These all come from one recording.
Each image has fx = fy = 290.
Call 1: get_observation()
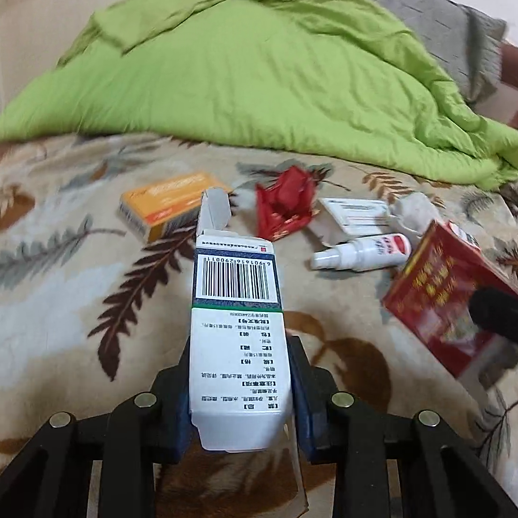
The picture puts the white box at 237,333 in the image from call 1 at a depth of 0.100 m.
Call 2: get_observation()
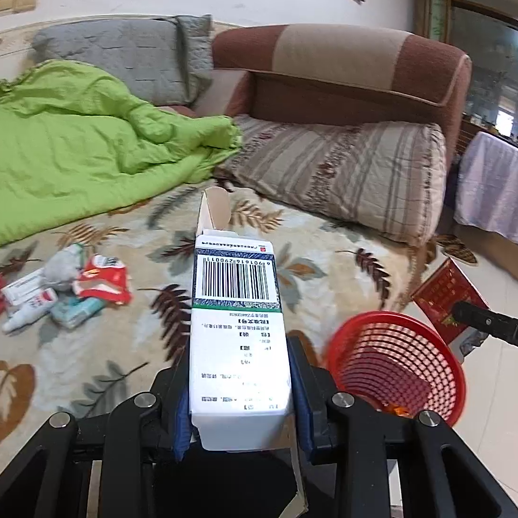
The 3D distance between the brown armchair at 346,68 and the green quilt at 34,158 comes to 0.860 m.
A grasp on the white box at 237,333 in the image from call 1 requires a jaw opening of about 0.034 m.
